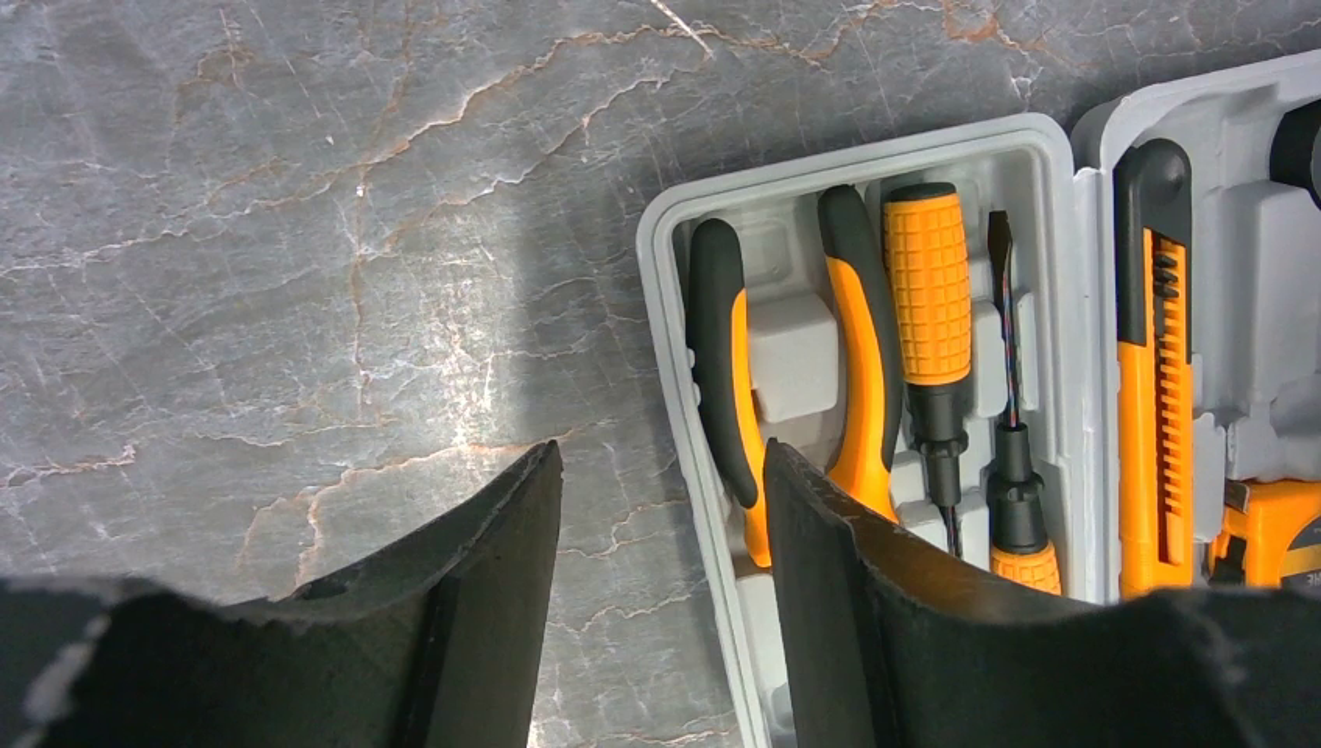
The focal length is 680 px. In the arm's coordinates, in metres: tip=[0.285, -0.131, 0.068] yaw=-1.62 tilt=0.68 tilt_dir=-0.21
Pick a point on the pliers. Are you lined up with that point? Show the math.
Pliers: pixel (717, 292)
Where the gripper would land if lowered straight down: (639, 397)
Gap right in the picture ~ 0.019 m
Gap up in the picture ~ 0.034 m
Picture right, in the arm's axes = (cos(yaw), sin(yaw)) = (cos(-1.62), sin(-1.62)) = (-0.049, -0.999)
Picture up, in the arm's axes = (-sin(yaw), cos(yaw)) = (0.999, -0.049)
Move = gap right * picture right + gap up * picture up = 0.019 * (-0.049, -0.999) + 0.034 * (0.999, -0.049) = (0.033, -0.021) m
Target = tip + move = (0.285, -0.131) + (0.033, -0.021) = (0.318, -0.152) m
Length of the move = sqrt(0.033**2 + (-0.021)**2) = 0.039 m
Lined up (within 0.02 m)? 0.039 >= 0.02, so no
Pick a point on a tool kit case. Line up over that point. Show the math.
Tool kit case: pixel (1025, 172)
Where the gripper would land if lowered straight down: (639, 397)
Gap right in the picture ~ 0.106 m
Gap up in the picture ~ 0.066 m
Picture right, in the arm's axes = (cos(yaw), sin(yaw)) = (cos(-1.62), sin(-1.62)) = (-0.049, -0.999)
Picture up, in the arm's axes = (-sin(yaw), cos(yaw)) = (0.999, -0.049)
Move = gap right * picture right + gap up * picture up = 0.106 * (-0.049, -0.999) + 0.066 * (0.999, -0.049) = (0.061, -0.109) m
Target = tip + move = (0.285, -0.131) + (0.061, -0.109) = (0.346, -0.240) m
Length of the move = sqrt(0.061**2 + (-0.109)**2) = 0.125 m
Lined up to begin with (within 0.02 m)? 0.125 >= 0.02, so no
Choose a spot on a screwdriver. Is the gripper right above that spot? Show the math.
Screwdriver: pixel (924, 214)
Where the gripper would land if lowered straight down: (639, 397)
Gap right in the picture ~ 0.075 m
Gap up in the picture ~ 0.054 m
Picture right, in the arm's axes = (cos(yaw), sin(yaw)) = (cos(-1.62), sin(-1.62)) = (-0.049, -0.999)
Picture up, in the arm's axes = (-sin(yaw), cos(yaw)) = (0.999, -0.049)
Move = gap right * picture right + gap up * picture up = 0.075 * (-0.049, -0.999) + 0.054 * (0.999, -0.049) = (0.050, -0.078) m
Target = tip + move = (0.285, -0.131) + (0.050, -0.078) = (0.335, -0.209) m
Length of the move = sqrt(0.050**2 + (-0.078)**2) = 0.093 m
Lined up (within 0.02 m)? 0.093 >= 0.02, so no
